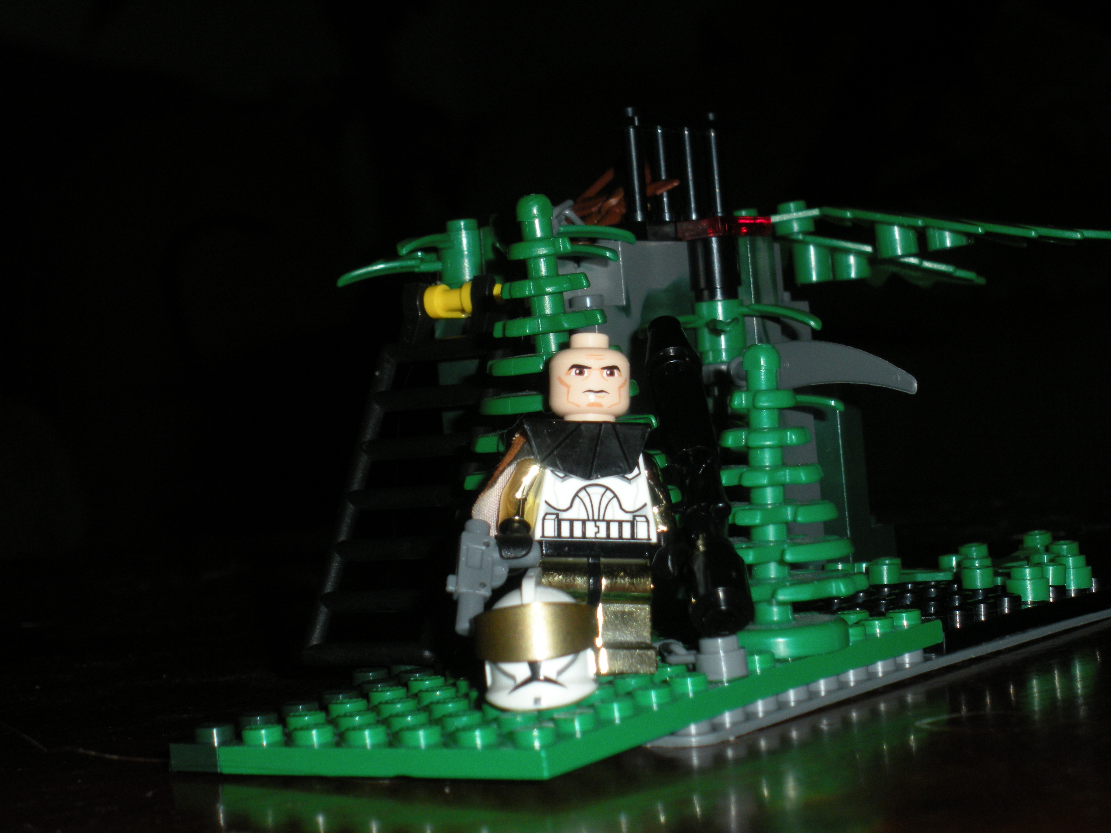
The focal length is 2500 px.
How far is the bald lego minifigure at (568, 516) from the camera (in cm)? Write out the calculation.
Edge pixels: (557, 353), (648, 673)
Real span ≈ 4.2 cm
Span in pixels = √((648 - 557)² + (673 - 353)²) = 333 px
Distance = focal length × real span / span in pixels = 2500 × 4.2 / 333 = 31.5 cm
